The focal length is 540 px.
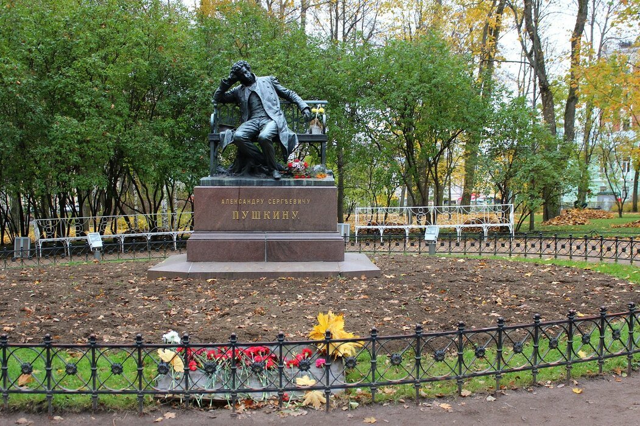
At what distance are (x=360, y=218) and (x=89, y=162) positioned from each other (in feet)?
34.7

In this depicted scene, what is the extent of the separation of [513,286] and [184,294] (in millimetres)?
4868

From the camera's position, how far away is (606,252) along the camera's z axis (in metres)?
12.2

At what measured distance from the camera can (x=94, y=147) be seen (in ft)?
50.5

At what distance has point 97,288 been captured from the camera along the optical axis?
793cm

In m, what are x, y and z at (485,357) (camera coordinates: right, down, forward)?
(1.49, 1.30, 4.88)

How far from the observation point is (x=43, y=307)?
22.6 feet

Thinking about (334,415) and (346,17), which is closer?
(334,415)

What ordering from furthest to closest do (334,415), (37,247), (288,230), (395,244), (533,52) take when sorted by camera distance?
(533,52) > (395,244) > (37,247) > (288,230) > (334,415)

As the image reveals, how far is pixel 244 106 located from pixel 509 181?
1186 centimetres

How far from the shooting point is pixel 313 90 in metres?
17.9

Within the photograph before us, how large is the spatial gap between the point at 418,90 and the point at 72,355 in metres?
14.5

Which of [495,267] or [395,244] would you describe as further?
[395,244]

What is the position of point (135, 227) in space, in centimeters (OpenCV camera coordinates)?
(-600, 47, 1758)

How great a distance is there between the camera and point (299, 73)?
17.5m

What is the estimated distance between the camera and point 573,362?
4754 millimetres

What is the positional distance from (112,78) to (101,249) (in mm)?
5084

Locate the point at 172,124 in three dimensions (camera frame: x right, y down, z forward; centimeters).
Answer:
(-452, -272, 1658)

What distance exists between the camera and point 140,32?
1571 cm

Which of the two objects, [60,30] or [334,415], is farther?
[60,30]

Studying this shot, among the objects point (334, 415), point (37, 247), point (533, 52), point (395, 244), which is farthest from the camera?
point (533, 52)

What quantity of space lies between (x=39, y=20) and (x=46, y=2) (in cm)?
80

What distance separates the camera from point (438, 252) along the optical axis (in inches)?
545
